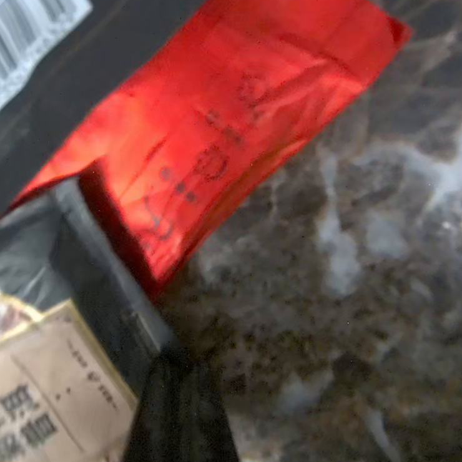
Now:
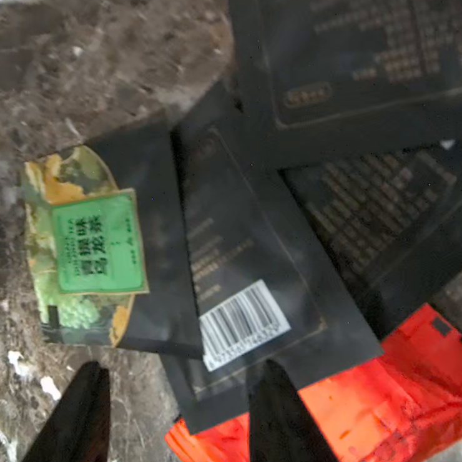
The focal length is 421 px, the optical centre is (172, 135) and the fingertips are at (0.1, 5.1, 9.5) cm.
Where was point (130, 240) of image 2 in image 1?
out of view
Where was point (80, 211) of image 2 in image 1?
out of view
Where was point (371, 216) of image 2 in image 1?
out of view
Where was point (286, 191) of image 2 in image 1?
out of view
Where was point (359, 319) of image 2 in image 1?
out of view
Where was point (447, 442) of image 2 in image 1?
[303, 138]
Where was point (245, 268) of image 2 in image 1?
out of view
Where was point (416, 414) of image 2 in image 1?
[259, 96]
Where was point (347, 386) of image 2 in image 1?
[161, 69]
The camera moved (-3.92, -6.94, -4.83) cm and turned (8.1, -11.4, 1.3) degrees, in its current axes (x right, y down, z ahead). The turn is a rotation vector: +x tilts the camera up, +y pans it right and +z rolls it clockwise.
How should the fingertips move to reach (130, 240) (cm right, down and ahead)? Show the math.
Same point in image 1: out of view, so can't triangulate
Depth by eye ≈ 16.7 cm
Right of the camera ≈ -1.7 cm
Down from the camera ≈ 3.9 cm
Offset = (right, down, depth) − fingertips = (-1.7, 3.9, 16.7) − (0.1, 5.1, 9.5) = (-1.8, -1.2, 7.2) cm
Between the fingers? no
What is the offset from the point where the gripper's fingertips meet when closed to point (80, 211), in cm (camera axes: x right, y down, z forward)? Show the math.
Same point in image 1: out of view, so can't triangulate
Depth by eye ≈ 18.0 cm
Right of the camera ≈ -4.0 cm
Down from the camera ≈ 3.0 cm
Offset = (right, down, depth) − fingertips = (-4.0, 3.0, 18.0) − (0.1, 5.1, 9.5) = (-4.1, -2.1, 8.5) cm
Between the fingers? no
